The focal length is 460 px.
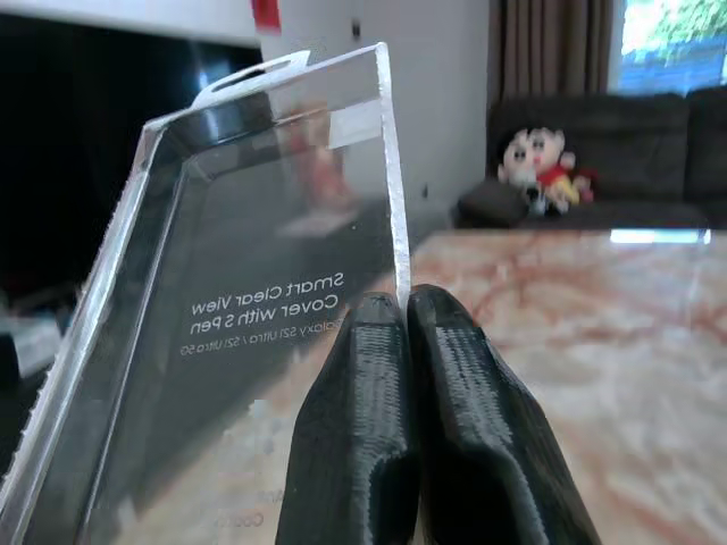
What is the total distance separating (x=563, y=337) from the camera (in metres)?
0.426

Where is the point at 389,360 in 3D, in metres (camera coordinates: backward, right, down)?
(-0.067, 0.003, 0.013)

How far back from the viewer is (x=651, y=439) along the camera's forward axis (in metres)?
0.293

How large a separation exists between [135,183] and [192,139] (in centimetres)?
3.0

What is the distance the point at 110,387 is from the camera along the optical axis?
126 millimetres

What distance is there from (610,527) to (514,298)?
298mm

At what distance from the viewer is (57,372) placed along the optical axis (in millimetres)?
117

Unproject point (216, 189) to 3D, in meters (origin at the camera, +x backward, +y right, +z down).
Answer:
(-0.169, -0.056, -0.030)

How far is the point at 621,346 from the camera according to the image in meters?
0.400

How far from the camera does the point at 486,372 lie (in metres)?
0.063

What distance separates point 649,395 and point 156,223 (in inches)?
13.55

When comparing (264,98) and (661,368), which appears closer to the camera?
(264,98)

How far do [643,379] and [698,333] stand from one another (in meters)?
0.102

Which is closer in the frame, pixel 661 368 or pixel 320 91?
pixel 320 91

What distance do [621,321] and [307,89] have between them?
0.399 metres

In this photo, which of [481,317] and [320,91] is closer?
[320,91]

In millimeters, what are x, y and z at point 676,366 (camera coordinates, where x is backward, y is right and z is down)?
(-365, 243, 76)

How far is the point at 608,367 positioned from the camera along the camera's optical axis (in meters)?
0.373

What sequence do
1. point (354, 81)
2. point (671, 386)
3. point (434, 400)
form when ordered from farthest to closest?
point (671, 386), point (354, 81), point (434, 400)

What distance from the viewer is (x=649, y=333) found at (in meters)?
0.416

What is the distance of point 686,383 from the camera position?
0.343m

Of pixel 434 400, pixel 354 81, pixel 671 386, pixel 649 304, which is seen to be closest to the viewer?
pixel 434 400

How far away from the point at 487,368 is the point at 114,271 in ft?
0.384
